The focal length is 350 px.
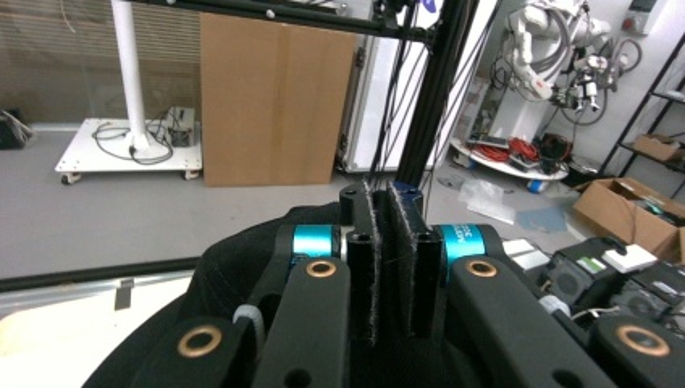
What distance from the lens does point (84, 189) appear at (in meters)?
1.751

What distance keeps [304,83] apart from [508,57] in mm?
1518

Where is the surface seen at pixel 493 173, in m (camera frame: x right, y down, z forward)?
(1.212, -0.158, 2.814)

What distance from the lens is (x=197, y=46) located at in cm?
213.8

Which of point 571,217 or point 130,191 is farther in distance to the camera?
point 571,217

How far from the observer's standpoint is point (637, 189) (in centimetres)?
228.2

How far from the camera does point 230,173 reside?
1.956 meters

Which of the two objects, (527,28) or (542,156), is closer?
(527,28)

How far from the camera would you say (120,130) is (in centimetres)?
215.6

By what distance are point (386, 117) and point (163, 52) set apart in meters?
1.623

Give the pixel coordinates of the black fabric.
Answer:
(235, 259)

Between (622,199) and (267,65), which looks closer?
(267,65)

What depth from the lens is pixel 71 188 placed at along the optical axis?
1750 millimetres

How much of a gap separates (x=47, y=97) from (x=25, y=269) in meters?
1.301

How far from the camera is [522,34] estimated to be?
2.289 metres

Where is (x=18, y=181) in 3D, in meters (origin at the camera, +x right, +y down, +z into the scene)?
(-1.603, -0.057, 1.725)

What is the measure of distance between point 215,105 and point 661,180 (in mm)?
3063

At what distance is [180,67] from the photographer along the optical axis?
2.172 meters
